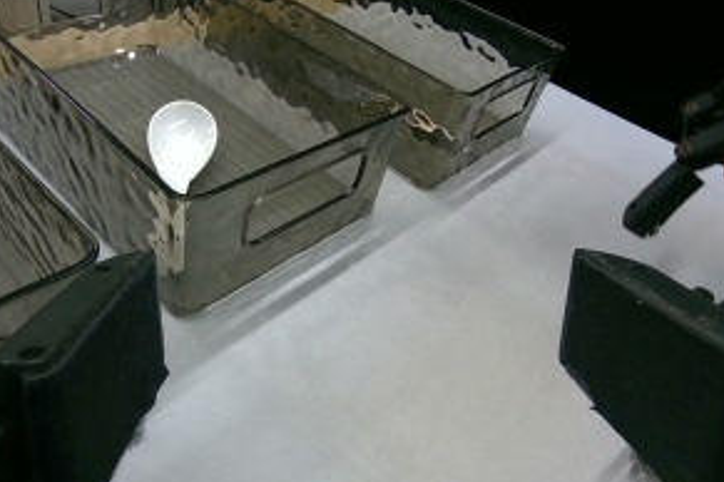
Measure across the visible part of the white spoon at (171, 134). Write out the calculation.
True span ~ 4.6 cm
Opposite edges: (152, 120), (208, 162)
Span in the image = sqrt((208 - 152)**2 + (162 - 120)**2) = 70 px
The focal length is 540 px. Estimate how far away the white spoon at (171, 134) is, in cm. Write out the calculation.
Distance = focal length * true span / span in the image = 540 * 4.6 / 70 = 35.5 cm
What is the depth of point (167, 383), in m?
0.23
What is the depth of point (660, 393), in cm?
7.2
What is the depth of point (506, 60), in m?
0.45
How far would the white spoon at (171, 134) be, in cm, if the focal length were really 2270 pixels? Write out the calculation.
Distance = focal length * true span / span in the image = 2270 * 4.6 / 70 = 149.2 cm
